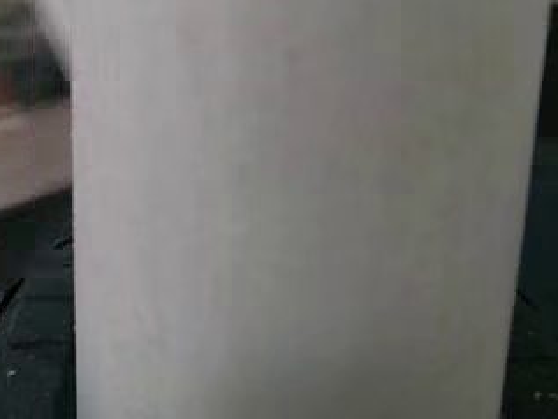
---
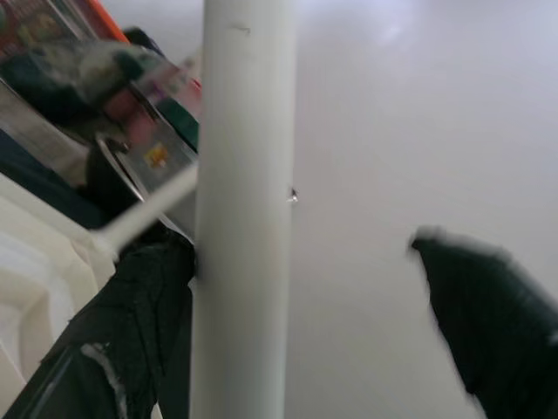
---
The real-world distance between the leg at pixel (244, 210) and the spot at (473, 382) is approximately 0.064 metres.
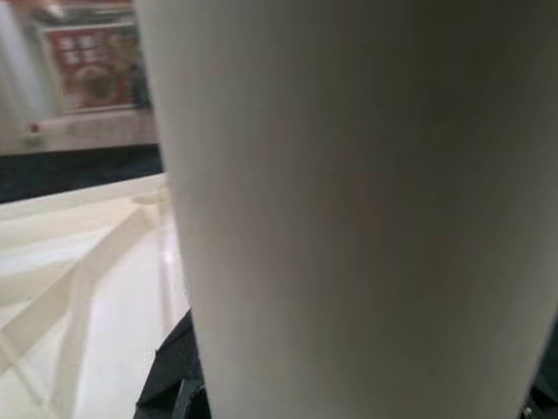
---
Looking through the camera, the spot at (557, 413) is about 0.061 metres away.
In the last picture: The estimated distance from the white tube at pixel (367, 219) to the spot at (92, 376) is 0.286 metres.
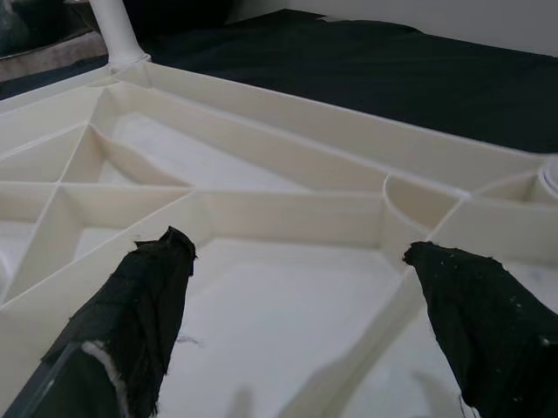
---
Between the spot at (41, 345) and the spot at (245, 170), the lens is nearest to the spot at (41, 345).
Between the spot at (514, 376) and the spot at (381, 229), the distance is 0.114 metres.
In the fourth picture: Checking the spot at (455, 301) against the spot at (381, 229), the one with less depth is the spot at (455, 301).
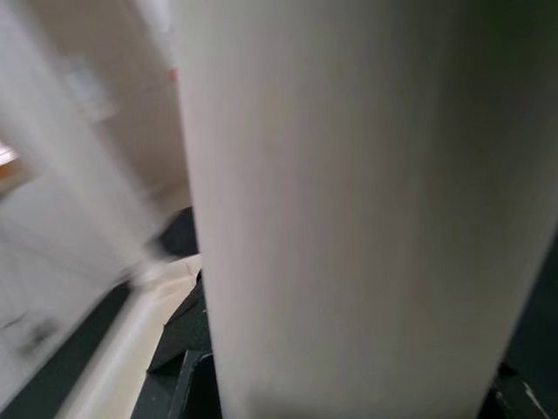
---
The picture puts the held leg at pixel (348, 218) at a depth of 0.048 metres.
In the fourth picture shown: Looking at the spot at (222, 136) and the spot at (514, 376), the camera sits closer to the spot at (514, 376).
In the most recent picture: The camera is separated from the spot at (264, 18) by 0.042 metres.
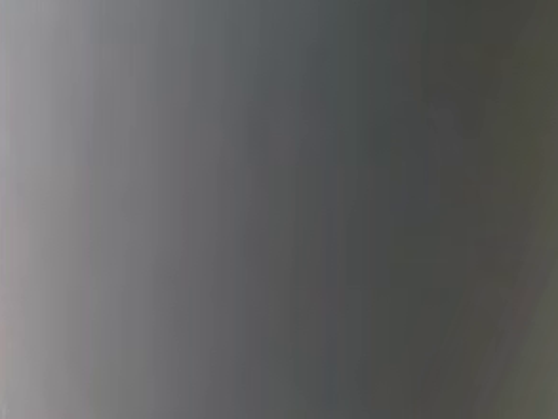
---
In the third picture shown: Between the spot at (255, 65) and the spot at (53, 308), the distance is 0.355 metres.
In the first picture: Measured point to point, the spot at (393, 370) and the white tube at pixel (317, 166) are 0.017 metres apart.
